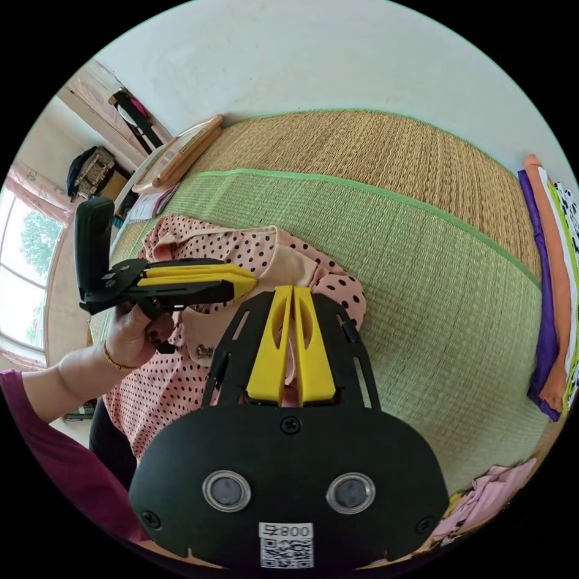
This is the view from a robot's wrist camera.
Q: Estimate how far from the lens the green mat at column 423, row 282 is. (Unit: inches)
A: About 6.0in
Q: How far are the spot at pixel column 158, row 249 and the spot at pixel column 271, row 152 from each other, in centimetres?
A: About 30.6cm
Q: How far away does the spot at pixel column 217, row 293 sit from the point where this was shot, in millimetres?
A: About 161mm
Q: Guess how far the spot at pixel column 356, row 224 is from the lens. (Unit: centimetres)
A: About 19.4cm
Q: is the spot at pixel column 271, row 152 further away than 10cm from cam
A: Yes
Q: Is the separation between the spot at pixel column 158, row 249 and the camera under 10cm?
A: No
